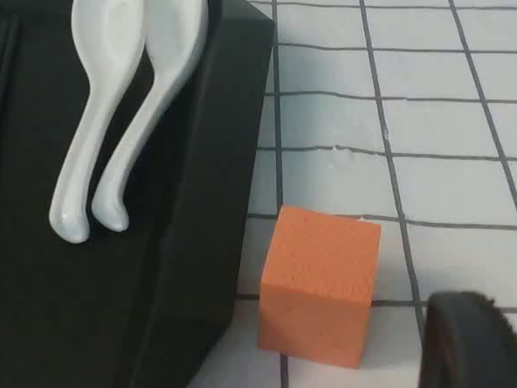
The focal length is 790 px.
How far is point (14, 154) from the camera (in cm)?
33.6
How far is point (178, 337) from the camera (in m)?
0.24
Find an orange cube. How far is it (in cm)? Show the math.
Position in the image: (317, 281)
Edges: (304, 359), (330, 214)
Apparent size = √((330 - 304)² + (359 - 214)²) = 147 px
True size ≈ 4.9 cm
Depth = focal length × true size / apparent size = 790 × 4.9 / 147 = 26.3 cm
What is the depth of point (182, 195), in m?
0.28
